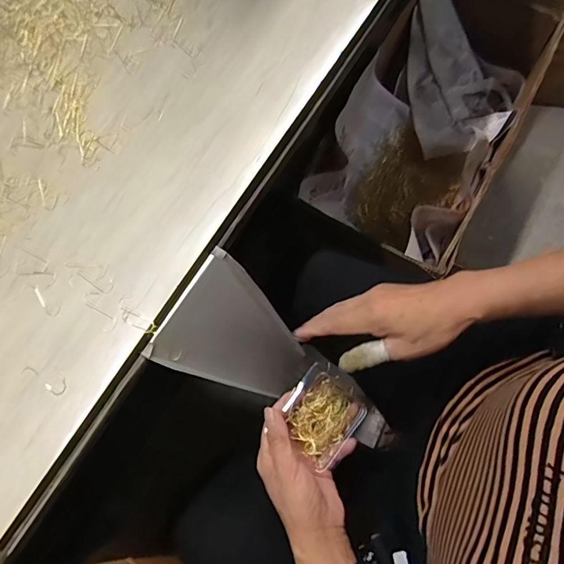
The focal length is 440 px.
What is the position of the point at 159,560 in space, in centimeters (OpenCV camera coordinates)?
(-14.4, 33.0, 51.9)

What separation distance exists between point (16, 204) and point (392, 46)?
81.0 cm

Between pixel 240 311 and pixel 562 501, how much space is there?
0.968ft

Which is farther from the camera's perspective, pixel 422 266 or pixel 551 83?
pixel 551 83

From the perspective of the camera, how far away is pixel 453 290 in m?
0.384

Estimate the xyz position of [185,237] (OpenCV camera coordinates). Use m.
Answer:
(-0.090, -0.042, 0.411)

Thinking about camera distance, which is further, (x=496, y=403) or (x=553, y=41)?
(x=553, y=41)

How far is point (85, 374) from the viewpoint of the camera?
38.0 centimetres

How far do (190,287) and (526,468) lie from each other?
0.962 ft

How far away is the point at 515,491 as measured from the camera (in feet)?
0.882

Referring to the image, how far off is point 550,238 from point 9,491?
1401 mm

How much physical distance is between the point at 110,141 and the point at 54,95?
0.088 meters

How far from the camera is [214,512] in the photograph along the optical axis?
1.689 feet

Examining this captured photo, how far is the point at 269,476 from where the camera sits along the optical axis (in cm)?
40.0

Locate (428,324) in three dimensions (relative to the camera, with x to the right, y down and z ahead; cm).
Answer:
(12.4, 3.6, 37.1)

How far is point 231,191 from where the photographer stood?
1.365 feet

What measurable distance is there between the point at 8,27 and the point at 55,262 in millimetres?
296

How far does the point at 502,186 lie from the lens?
123.2 cm

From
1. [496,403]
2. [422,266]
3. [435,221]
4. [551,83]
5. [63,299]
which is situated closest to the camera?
[496,403]

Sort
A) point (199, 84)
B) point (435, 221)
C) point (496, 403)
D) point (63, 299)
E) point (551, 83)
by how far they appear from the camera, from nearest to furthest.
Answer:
point (496, 403) < point (63, 299) < point (199, 84) < point (435, 221) < point (551, 83)

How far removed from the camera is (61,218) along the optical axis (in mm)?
420

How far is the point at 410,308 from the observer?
1.234ft

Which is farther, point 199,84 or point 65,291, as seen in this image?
point 199,84
